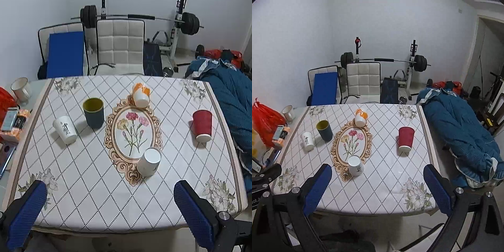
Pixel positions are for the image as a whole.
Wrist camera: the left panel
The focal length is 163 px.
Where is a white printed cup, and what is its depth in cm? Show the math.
Pixel: (65, 129)
Endpoints: (59, 117), (72, 143)
Apparent size = √((72 − 59)² + (143 − 117)²) = 29 px
Real size ≈ 10.5 cm
Depth = focal length × real size ÷ apparent size = 163 × 10.5 ÷ 29 = 59.0 cm
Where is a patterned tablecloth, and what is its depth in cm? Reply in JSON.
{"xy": [81, 193], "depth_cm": 48.3}
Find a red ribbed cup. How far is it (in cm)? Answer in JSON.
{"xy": [202, 125], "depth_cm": 53.9}
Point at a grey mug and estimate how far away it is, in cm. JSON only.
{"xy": [21, 88], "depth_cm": 65.1}
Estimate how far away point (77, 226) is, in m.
0.42
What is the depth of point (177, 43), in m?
2.11
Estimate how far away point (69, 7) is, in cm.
164.3
